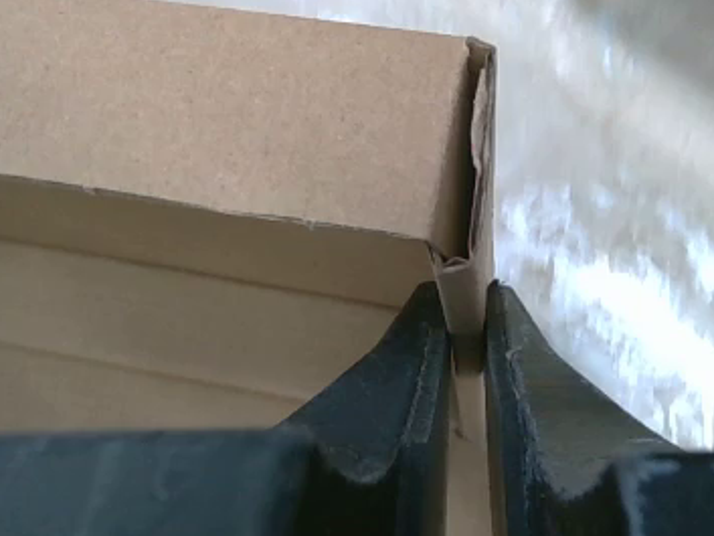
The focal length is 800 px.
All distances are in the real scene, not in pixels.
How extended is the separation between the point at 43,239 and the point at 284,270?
6.4 centimetres

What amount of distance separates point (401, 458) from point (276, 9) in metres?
0.204

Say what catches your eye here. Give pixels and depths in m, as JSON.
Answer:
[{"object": "cardboard wall", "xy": [136, 112], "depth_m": 0.114}]

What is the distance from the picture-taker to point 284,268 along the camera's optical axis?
0.201 meters

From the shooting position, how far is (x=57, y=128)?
0.381 feet

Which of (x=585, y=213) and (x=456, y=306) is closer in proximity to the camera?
(x=456, y=306)

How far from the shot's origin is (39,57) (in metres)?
0.122

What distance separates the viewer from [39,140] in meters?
0.117

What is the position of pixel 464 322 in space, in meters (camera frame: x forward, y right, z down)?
(0.124, 0.017, 0.008)

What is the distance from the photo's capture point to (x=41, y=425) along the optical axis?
0.218 meters

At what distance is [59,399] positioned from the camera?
0.723ft

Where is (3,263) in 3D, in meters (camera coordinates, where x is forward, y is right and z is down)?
(0.223, -0.091, -0.002)

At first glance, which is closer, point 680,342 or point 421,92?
point 421,92

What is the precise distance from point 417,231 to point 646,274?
0.438 feet

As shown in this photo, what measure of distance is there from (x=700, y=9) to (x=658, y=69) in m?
0.022

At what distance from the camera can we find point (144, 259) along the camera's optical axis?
217mm

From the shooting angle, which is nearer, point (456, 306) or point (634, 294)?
point (456, 306)

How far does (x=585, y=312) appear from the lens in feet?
0.711
